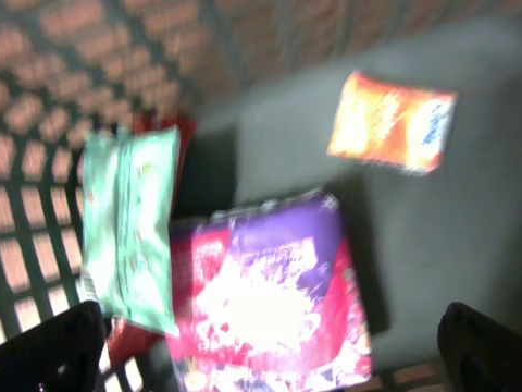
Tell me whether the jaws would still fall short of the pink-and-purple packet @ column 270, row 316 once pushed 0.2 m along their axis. no
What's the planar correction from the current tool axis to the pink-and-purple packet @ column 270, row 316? right 0.001 m, down 0.093 m
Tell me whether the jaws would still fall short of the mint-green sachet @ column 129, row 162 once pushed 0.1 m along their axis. yes
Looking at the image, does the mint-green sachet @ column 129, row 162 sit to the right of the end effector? no
